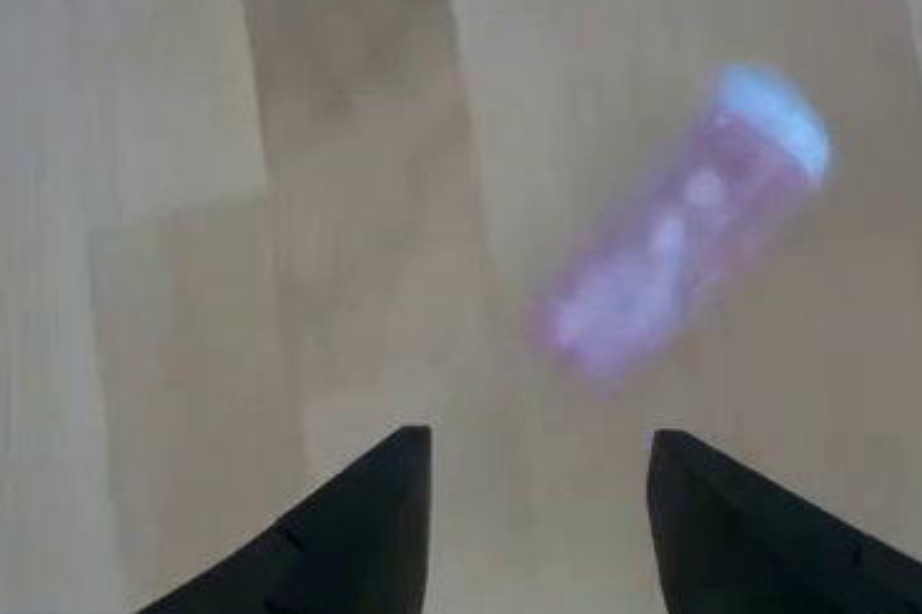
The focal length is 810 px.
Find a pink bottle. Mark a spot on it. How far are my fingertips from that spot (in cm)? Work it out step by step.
Where the fingertips would meet: at (545, 471), depth ~ 11.0 cm
Pink bottle: at (677, 226), depth ~ 17.1 cm
Ahead = object depth - fingertip depth = 17.1 - 11.0 = 6.1 cm
Right of the fingertips ~ 3.4 cm
Down from the fingertips ~ -4.1 cm
Total distance = sqrt(ahead**2 + right**2 + down**2) = sqrt(6.1**2 + 3.4**2 + (-4.1)**2) = 8.1 cm
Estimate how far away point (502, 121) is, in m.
0.18
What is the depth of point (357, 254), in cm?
18.1
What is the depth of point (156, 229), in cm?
18.9
